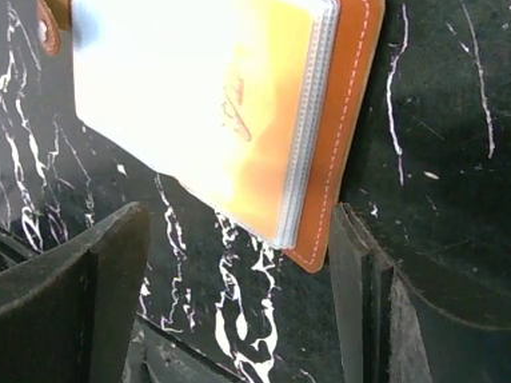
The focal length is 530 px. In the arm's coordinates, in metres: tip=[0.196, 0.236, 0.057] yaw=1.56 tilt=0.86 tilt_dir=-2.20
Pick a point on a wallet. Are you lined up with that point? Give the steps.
Wallet: pixel (222, 58)
Spot straight below the gripper: (318, 169)
Offset right in the image: about -0.038 m
Offset up in the image: about 0.032 m
Image right, in the arm's axes = (cos(yaw), sin(yaw)) = (cos(1.56), sin(1.56)) = (0.011, 1.000)
Image up, in the arm's axes = (-sin(yaw), cos(yaw)) = (-1.000, 0.011)
Move = offset right * image right + offset up * image up = -0.038 * (0.011, 1.000) + 0.032 * (-1.000, 0.011) = (-0.032, -0.038) m
Target = tip + move = (0.196, 0.236) + (-0.032, -0.038) = (0.164, 0.198) m
Distance to move = sqrt((-0.032)^2 + (-0.038)^2) = 0.050 m
Lined up (within 0.02 m)? 0.050 >= 0.02, so no
